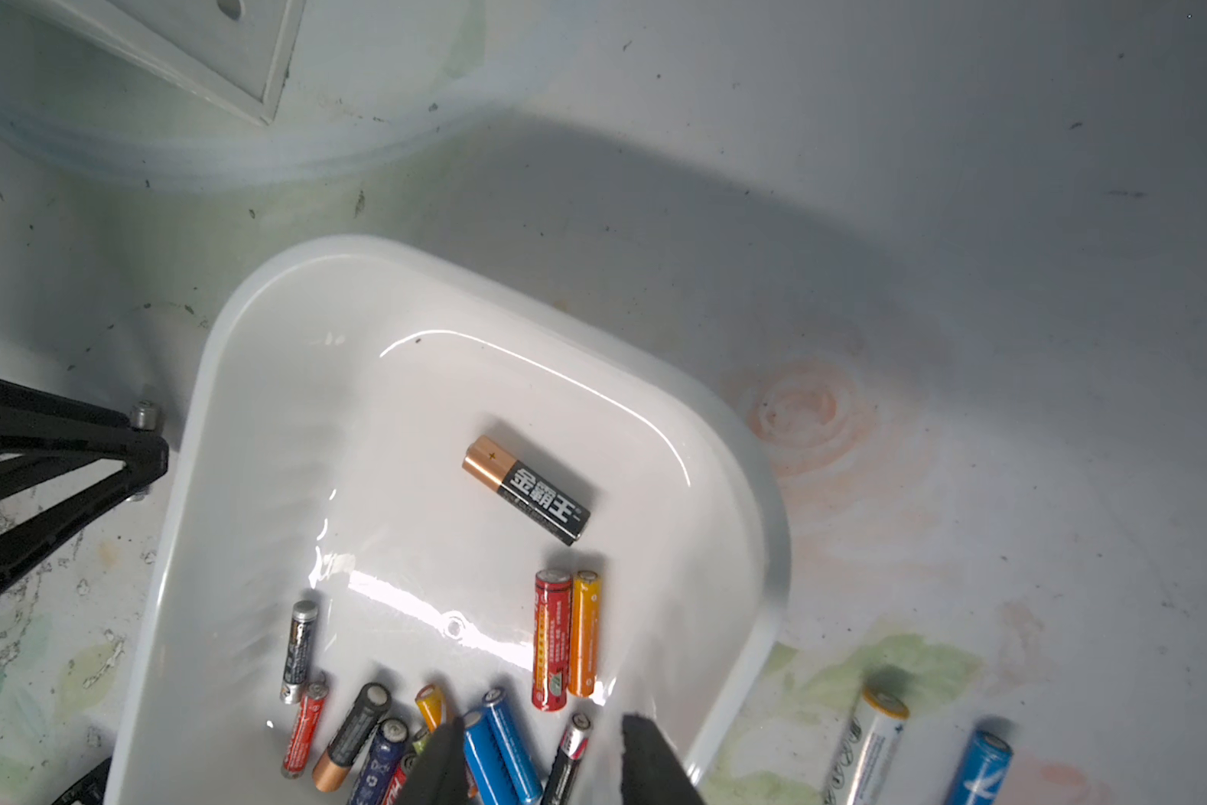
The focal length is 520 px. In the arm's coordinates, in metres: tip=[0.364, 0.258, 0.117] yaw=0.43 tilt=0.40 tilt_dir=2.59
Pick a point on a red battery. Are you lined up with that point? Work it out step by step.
Red battery: pixel (551, 581)
Where the gripper would land: (593, 548)
Gap right in the image ≈ -0.014 m
Gap up in the image ≈ -0.010 m
Image right, in the arm's axes = (cos(yaw), sin(yaw)) = (cos(0.43), sin(0.43)) = (0.909, 0.417)
Image up, in the arm's axes = (-sin(yaw), cos(yaw)) = (-0.417, 0.909)
Move = gap right × image right + gap up × image up = -0.014 × (0.909, 0.417) + (-0.010) × (-0.417, 0.909) = (-0.009, -0.015) m
New position = tip + move = (0.364, 0.258) + (-0.009, -0.015) = (0.355, 0.243) m
Distance to move = √((-0.009)² + (-0.015)²) = 0.017 m
Lined up (within 0.02 m)? 0.017 < 0.02, so yes
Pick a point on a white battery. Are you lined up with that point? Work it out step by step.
White battery: pixel (878, 719)
Where the gripper would land: (593, 548)
Gap right in the image ≈ 0.097 m
Gap up in the image ≈ -0.045 m
Image right, in the arm's axes = (cos(yaw), sin(yaw)) = (cos(0.43), sin(0.43)) = (0.909, 0.417)
Image up, in the arm's axes = (-sin(yaw), cos(yaw)) = (-0.417, 0.909)
Move = gap right × image right + gap up × image up = 0.097 × (0.909, 0.417) + (-0.045) × (-0.417, 0.909) = (0.107, 0.000) m
New position = tip + move = (0.364, 0.258) + (0.107, 0.000) = (0.471, 0.258) m
Distance to move = √(0.107² + 0.000²) = 0.107 m
Lined up (within 0.02 m)? 0.107 ≥ 0.02, so no
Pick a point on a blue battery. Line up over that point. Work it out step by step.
Blue battery: pixel (480, 751)
Where the gripper would land: (593, 548)
Gap right in the image ≈ -0.042 m
Gap up in the image ≈ -0.080 m
Image right, in the arm's axes = (cos(yaw), sin(yaw)) = (cos(0.43), sin(0.43)) = (0.909, 0.417)
Image up, in the arm's axes = (-sin(yaw), cos(yaw)) = (-0.417, 0.909)
Move = gap right × image right + gap up × image up = -0.042 × (0.909, 0.417) + (-0.080) × (-0.417, 0.909) = (-0.005, -0.090) m
New position = tip + move = (0.364, 0.258) + (-0.005, -0.090) = (0.359, 0.168) m
Distance to move = √((-0.005)² + (-0.090)²) = 0.090 m
Lined up before moving (within 0.02 m)? 0.090 ≥ 0.02, so no
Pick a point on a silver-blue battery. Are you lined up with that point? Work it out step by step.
Silver-blue battery: pixel (496, 700)
Where the gripper would land: (593, 548)
Gap right in the image ≈ -0.038 m
Gap up in the image ≈ -0.061 m
Image right, in the arm's axes = (cos(yaw), sin(yaw)) = (cos(0.43), sin(0.43)) = (0.909, 0.417)
Image up, in the arm's axes = (-sin(yaw), cos(yaw)) = (-0.417, 0.909)
Move = gap right × image right + gap up × image up = -0.038 × (0.909, 0.417) + (-0.061) × (-0.417, 0.909) = (-0.009, -0.071) m
New position = tip + move = (0.364, 0.258) + (-0.009, -0.071) = (0.355, 0.187) m
Distance to move = √((-0.009)² + (-0.071)²) = 0.072 m
Lined up (within 0.02 m)? 0.072 ≥ 0.02, so no
